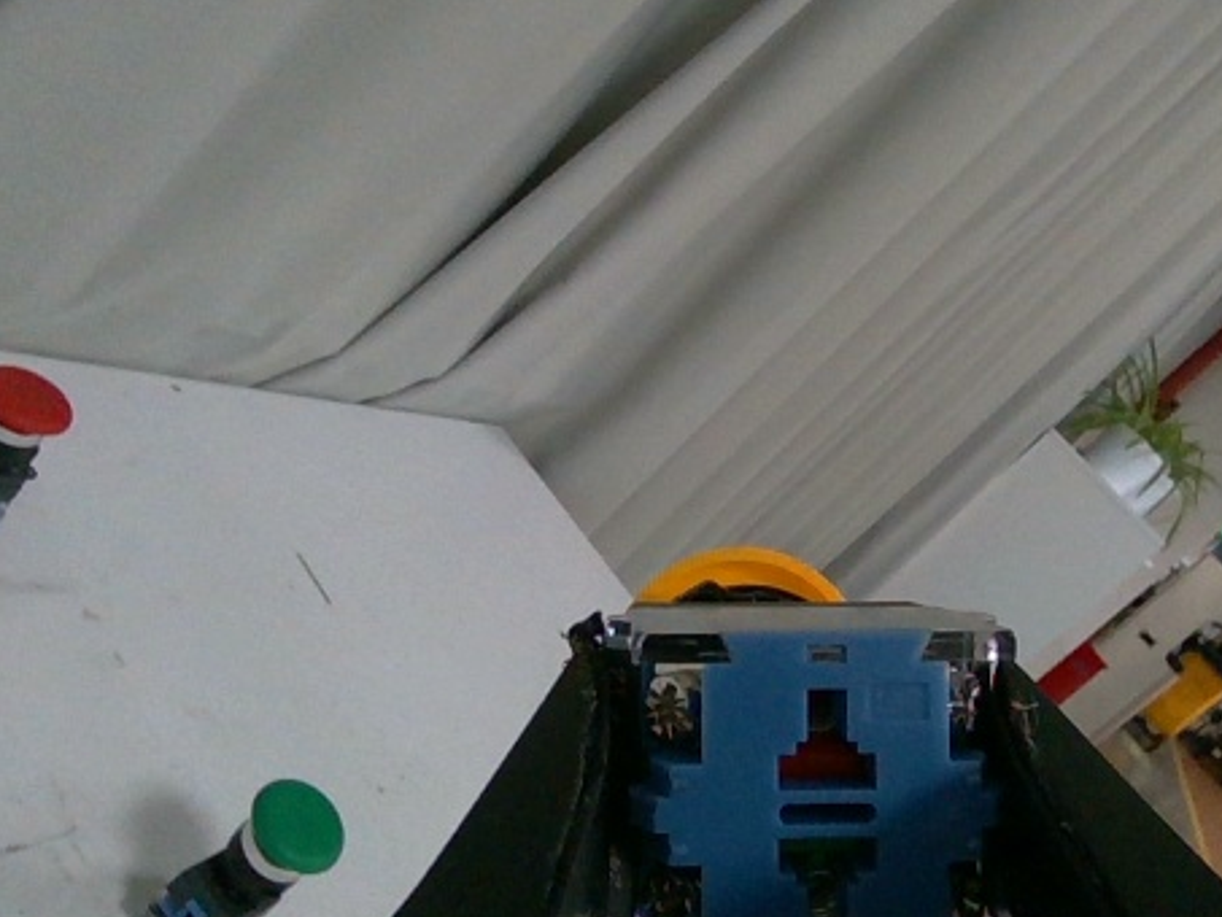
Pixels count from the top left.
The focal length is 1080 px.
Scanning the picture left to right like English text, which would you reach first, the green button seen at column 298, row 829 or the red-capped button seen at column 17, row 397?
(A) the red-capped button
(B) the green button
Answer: A
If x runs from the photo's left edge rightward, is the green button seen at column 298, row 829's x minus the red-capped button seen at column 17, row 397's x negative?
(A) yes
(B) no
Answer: B
